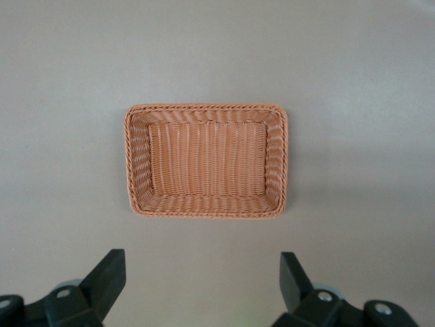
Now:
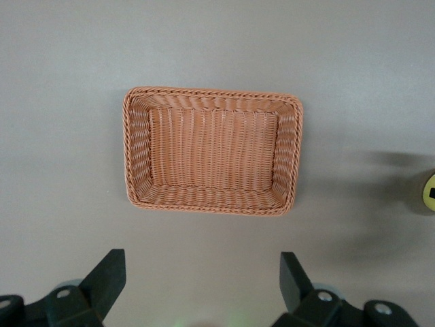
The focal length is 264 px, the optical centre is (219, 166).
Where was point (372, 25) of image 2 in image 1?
[346, 39]
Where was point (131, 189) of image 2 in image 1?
[133, 199]
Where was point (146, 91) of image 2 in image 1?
[144, 108]
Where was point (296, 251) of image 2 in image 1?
[295, 251]
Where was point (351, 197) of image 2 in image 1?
[342, 198]
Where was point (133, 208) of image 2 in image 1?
[136, 217]
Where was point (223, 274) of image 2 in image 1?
[224, 279]
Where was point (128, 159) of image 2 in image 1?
[129, 170]
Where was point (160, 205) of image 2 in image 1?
[161, 212]
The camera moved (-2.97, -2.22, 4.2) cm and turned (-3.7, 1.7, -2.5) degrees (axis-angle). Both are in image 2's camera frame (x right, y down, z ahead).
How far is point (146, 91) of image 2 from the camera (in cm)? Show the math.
In image 1: (144, 108)
Lens distortion: small
Without the rotation = (144, 108) rotated by (3.7, -1.7, 2.5) degrees = (137, 86)
Disparity in x = 137 − 146 = -9 px, too small to triangulate
Depth ≈ 49.7 cm
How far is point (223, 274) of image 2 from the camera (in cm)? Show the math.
In image 1: (224, 279)
Lens distortion: small
Without the rotation = (224, 279) rotated by (3.7, -1.7, 2.5) degrees = (212, 259)
Disparity in y = 259 − 274 = -15 px
Pixels from centre = 259 − 166 = 93 px
Depth = (focal length × move down − pixels from centre × move ahead) / disparity = (264 × (-2.22) − 93 × 4.2) / (-15) = (-586.08 − 390.6) / (-15) = -976.68 / (-15) = 65.1 cm
